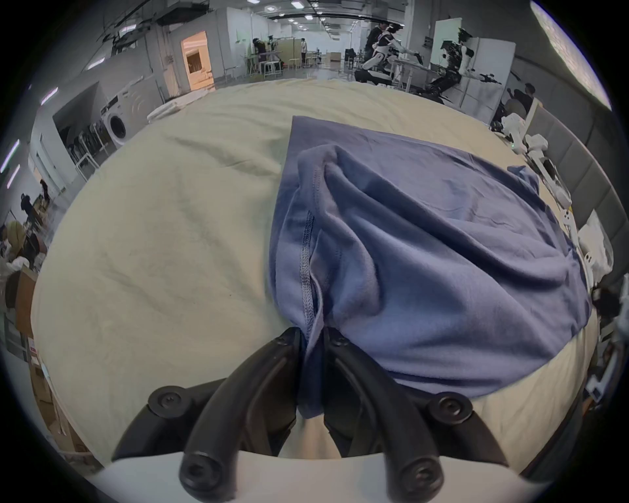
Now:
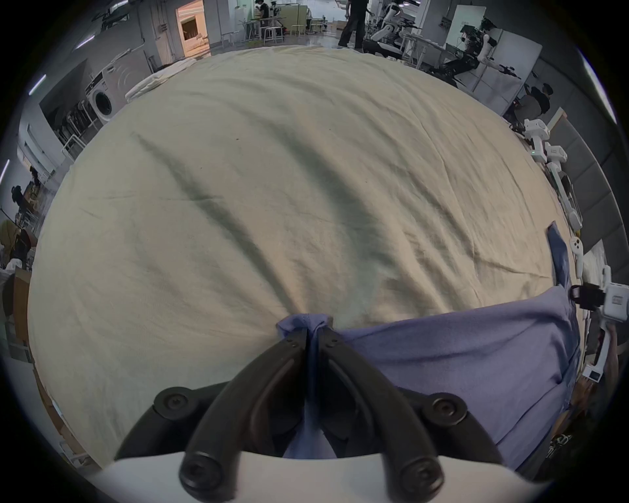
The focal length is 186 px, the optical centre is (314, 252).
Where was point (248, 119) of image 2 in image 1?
[264, 126]
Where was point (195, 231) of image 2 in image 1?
[232, 178]
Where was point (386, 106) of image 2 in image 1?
[362, 116]
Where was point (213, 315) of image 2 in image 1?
[240, 215]
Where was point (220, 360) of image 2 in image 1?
[240, 240]
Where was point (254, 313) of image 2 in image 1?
[269, 210]
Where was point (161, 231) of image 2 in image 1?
[204, 181]
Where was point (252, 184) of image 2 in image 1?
[270, 155]
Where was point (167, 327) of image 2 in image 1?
[201, 229]
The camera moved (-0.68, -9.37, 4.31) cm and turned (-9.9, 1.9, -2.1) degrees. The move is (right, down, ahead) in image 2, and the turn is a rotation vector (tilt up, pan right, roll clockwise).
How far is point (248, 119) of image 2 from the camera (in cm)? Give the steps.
In image 1: (264, 126)
Lens distortion: too large to triangulate
Depth by eye: about 15.4 cm
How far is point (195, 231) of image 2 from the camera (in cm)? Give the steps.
In image 1: (232, 178)
Lens distortion: too large to triangulate
Depth by eye: about 10.9 cm
